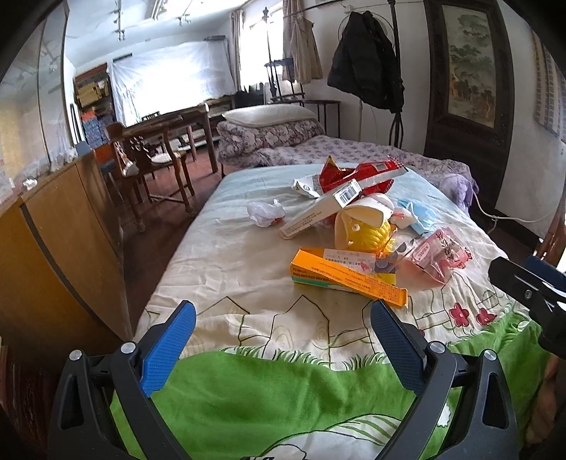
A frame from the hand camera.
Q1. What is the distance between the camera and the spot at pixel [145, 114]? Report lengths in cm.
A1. roughly 233.7 centimetres

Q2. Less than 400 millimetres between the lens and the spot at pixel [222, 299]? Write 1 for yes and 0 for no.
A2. 1

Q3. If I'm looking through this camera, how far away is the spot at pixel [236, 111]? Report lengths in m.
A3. roughly 1.433 metres

